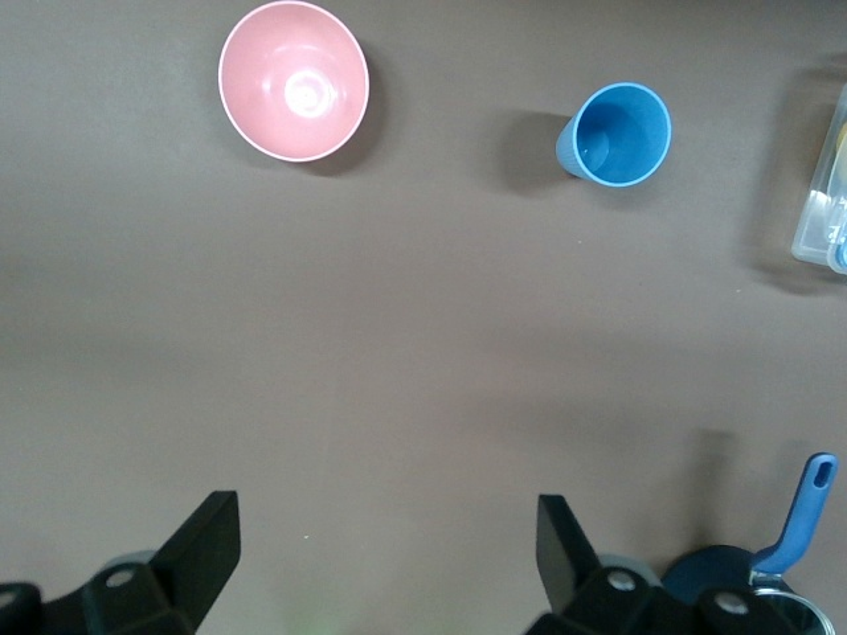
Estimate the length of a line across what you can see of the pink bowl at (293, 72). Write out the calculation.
Actual size ≈ 13.6 cm
Opposite edges: (240, 133), (346, 27)
Size in pixels = √((346 − 240)² + (133 − 27)²) = 150 px
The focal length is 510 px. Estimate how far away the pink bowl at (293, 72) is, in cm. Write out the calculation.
Depth = focal length × actual size / size in pixels = 510 × 13.6 / 150 = 46.2 cm
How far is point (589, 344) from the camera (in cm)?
57.7
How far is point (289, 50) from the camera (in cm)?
48.3
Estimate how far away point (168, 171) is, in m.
0.53
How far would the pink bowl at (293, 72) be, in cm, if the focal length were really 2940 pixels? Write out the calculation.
Depth = focal length × actual size / size in pixels = 2940 × 13.6 / 150 = 266.6 cm
